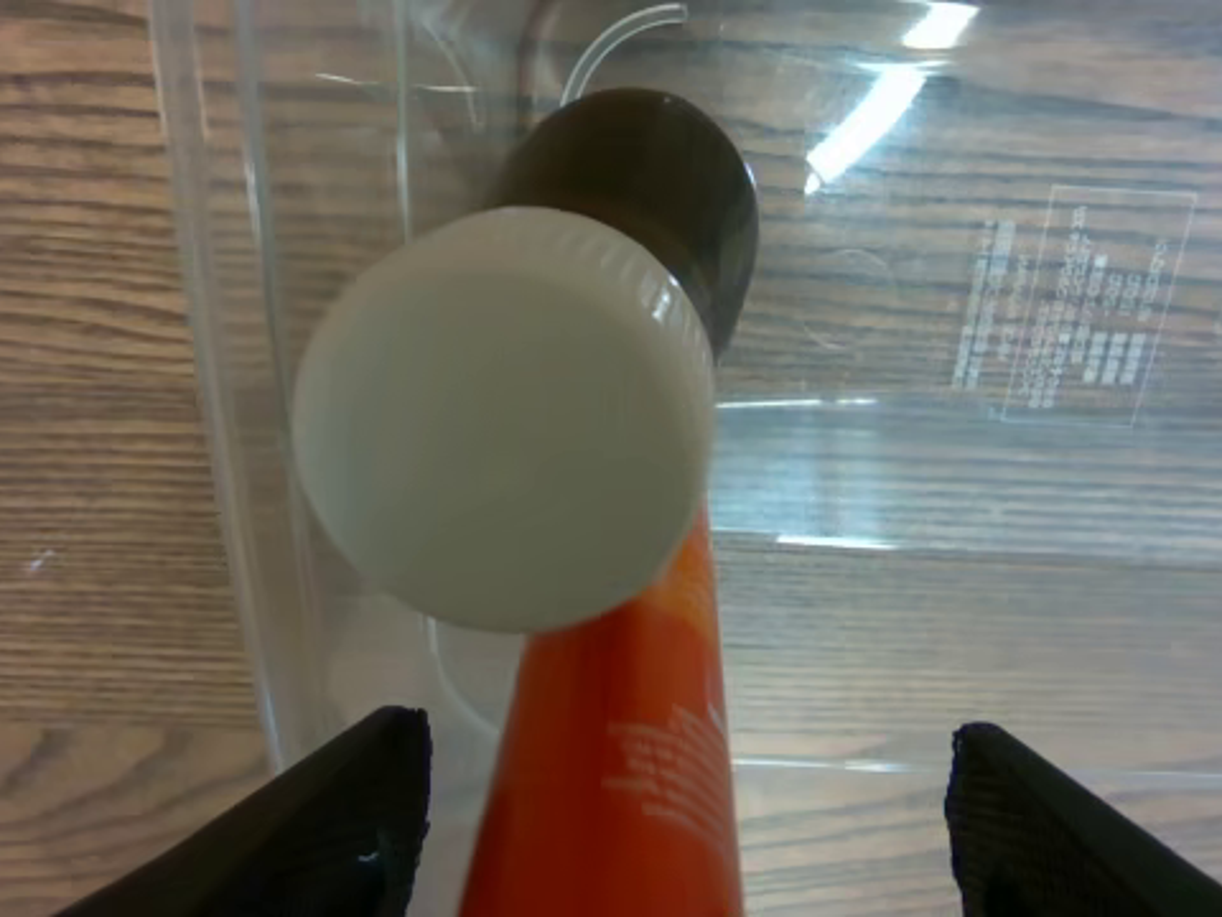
Prompt: gripper aperture needed for the white ribbed cap near (505,419)? Round it. Tell me briefly.
Response: Approximately 3 cm.

Prompt: I'd like to know which is nearer the camera: the container near (1103,480) or the white ribbed cap near (505,419). Tell me briefly.
Response: The white ribbed cap is in front.

